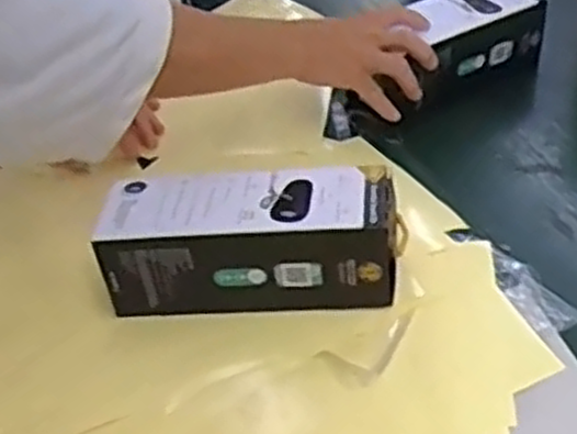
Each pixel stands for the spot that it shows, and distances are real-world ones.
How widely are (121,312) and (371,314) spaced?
18.2cm

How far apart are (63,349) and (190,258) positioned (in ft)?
0.380

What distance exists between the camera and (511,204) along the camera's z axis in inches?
28.55

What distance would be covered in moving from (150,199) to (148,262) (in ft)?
0.177

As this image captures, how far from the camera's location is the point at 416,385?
0.560 m

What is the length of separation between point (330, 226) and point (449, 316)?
0.366ft

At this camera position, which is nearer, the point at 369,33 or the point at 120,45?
the point at 120,45

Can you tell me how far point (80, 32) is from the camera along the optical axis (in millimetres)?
626

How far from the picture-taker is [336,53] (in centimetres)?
76.0

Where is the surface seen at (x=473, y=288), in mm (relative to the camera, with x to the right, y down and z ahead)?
(135, 52, 618)

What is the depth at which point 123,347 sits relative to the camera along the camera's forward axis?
611 mm

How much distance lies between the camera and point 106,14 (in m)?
0.641

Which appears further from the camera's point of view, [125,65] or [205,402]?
[125,65]

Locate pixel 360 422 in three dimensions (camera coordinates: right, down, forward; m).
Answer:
(0.047, 0.133, 0.547)

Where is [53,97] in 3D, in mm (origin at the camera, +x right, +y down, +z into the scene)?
(-168, -85, 637)

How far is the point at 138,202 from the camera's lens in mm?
631

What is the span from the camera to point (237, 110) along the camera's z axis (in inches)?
29.69

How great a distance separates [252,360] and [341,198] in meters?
0.128

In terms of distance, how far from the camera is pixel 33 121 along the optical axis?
2.127ft

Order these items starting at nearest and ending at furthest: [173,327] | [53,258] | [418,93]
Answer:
1. [173,327]
2. [53,258]
3. [418,93]

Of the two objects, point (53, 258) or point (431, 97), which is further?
point (431, 97)

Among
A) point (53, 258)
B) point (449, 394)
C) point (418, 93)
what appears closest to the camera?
point (449, 394)

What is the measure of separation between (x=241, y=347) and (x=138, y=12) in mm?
256
